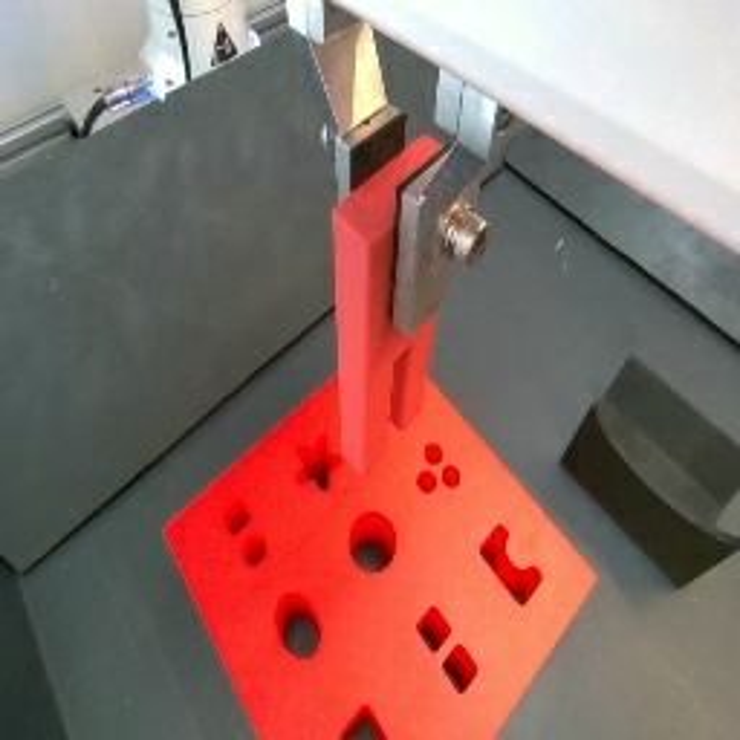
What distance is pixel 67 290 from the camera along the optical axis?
33.7 centimetres

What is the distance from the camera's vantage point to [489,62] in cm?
7.3

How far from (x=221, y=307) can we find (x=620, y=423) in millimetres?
389

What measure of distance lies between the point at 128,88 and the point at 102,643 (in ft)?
1.70

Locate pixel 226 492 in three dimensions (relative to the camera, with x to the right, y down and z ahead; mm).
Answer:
(-105, 70, 353)

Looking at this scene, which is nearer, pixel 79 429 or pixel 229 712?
pixel 229 712

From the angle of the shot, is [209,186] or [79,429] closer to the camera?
[79,429]

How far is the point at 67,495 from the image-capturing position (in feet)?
1.22

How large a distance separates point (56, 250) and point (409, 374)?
0.937 ft

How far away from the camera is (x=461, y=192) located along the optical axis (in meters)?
0.11

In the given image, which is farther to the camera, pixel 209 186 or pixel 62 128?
pixel 62 128

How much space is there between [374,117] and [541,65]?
0.07 m

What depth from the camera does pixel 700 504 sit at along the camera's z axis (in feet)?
1.29

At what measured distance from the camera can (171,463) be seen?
0.42m

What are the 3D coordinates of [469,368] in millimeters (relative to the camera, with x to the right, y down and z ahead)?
(112, -4, 469)

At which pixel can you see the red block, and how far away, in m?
[362, 622], 0.311 m

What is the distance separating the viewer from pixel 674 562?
362 millimetres

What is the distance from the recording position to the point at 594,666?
0.34 metres
